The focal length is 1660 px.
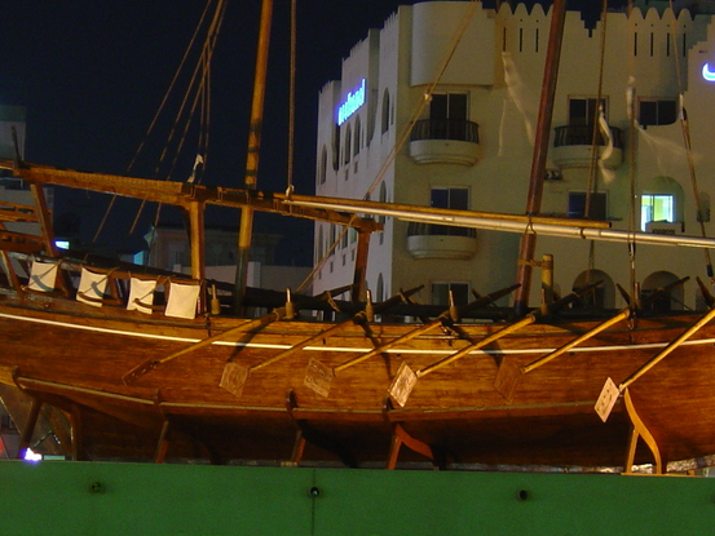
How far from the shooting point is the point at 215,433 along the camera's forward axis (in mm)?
21269

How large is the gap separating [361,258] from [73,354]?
392 cm

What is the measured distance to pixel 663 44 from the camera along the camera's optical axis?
46744 millimetres

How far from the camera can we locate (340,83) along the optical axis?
57.2 metres

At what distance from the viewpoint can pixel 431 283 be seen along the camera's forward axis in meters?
46.3

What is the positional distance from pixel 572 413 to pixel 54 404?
22.6 ft

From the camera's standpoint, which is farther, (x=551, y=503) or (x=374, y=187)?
(x=374, y=187)

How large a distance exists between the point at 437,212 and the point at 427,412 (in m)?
2.41

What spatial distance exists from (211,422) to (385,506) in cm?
582

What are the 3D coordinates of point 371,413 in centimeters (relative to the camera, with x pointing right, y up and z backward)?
(18, -175, -2009)

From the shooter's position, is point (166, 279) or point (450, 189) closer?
point (166, 279)

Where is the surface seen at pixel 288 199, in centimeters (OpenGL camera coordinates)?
(-84, 85, -2067)

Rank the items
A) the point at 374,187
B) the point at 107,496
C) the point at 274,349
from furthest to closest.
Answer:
the point at 374,187 > the point at 274,349 > the point at 107,496

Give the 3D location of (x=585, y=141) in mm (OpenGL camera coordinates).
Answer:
(6344, 3531, -46016)

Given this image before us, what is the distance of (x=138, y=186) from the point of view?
2043 centimetres

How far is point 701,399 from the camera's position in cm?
1924

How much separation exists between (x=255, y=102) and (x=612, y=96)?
21372 mm

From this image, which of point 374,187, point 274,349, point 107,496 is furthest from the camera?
point 374,187

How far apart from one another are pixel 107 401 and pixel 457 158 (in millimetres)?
26086

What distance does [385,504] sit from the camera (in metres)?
15.6

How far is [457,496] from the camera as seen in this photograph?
15720 millimetres

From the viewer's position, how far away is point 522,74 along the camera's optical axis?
153 feet

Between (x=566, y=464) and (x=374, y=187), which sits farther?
(x=374, y=187)
